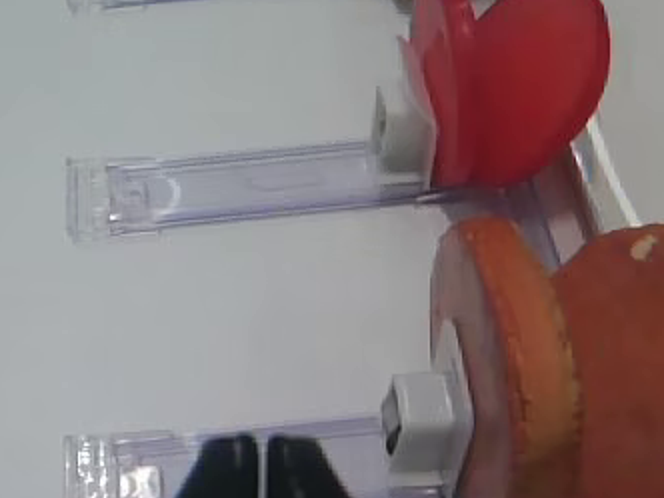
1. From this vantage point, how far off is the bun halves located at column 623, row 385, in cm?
29.7 cm.
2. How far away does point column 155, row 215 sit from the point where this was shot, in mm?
398 mm.
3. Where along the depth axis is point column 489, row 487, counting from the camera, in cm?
27.7 cm.
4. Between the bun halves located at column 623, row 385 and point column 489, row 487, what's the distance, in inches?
2.1 in.
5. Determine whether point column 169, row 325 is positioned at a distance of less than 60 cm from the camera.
Yes.
